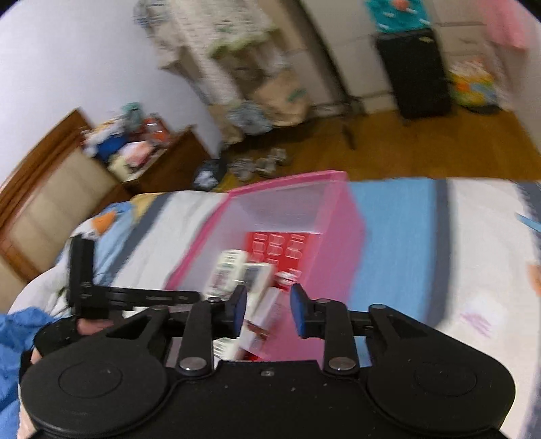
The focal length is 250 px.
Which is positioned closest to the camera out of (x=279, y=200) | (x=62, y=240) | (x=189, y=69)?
(x=279, y=200)

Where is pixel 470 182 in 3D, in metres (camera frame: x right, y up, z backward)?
(0.310, 0.079, -0.287)

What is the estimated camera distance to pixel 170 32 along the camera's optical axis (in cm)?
108.8

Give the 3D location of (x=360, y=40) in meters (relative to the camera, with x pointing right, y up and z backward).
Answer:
(0.516, 1.081, -1.022)

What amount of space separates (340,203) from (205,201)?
49.5 cm

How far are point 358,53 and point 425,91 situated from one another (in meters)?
0.443

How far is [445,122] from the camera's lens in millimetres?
1010

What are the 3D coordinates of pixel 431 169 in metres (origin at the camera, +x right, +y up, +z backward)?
(0.699, 0.274, -0.884)

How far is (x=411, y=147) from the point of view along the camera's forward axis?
1028 mm

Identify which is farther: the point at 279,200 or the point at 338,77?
the point at 338,77

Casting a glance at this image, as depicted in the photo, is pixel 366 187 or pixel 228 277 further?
pixel 366 187

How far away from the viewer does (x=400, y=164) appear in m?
0.998

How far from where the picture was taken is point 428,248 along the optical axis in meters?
0.264

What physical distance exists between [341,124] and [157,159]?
1.139 meters

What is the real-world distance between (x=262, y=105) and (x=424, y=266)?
139.6 centimetres

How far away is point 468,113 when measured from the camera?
0.953 meters

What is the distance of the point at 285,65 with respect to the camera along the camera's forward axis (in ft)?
4.391

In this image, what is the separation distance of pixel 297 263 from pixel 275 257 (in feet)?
0.138

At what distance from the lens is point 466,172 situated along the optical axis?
2.542ft

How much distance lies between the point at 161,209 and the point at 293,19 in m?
1.385

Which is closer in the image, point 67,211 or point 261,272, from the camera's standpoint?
point 261,272

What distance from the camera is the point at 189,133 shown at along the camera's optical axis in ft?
3.953

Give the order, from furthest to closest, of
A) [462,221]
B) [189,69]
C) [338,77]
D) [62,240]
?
1. [189,69]
2. [338,77]
3. [62,240]
4. [462,221]
